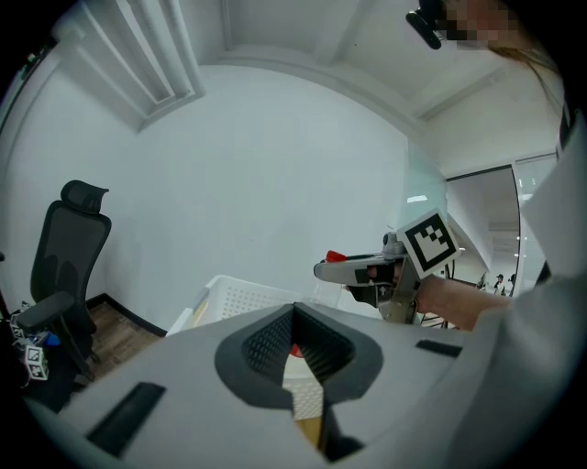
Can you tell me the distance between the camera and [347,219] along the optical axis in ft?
3.181

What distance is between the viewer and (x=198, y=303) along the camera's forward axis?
0.637 feet

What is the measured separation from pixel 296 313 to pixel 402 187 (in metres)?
1.515

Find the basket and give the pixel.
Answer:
(240, 298)

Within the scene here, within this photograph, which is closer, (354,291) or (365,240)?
(354,291)

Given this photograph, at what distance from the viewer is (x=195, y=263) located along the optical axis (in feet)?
2.567

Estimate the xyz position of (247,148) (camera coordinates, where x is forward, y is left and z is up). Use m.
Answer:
(0.823, 0.312, 0.586)

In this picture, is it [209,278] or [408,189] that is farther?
[408,189]

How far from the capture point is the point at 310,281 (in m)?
0.929

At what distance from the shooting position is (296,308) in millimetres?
99

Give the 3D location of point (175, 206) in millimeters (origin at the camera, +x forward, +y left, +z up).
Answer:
(745, 777, 190)

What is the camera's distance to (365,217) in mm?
1002

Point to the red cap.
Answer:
(337, 257)

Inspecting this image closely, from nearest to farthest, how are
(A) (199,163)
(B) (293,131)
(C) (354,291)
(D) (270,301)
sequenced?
(C) (354,291), (D) (270,301), (A) (199,163), (B) (293,131)

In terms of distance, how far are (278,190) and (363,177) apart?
2.269 ft

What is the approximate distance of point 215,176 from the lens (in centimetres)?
79.3

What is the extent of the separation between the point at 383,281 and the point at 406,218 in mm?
1357

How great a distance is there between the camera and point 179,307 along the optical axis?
756 mm

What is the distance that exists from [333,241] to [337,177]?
47.1 centimetres
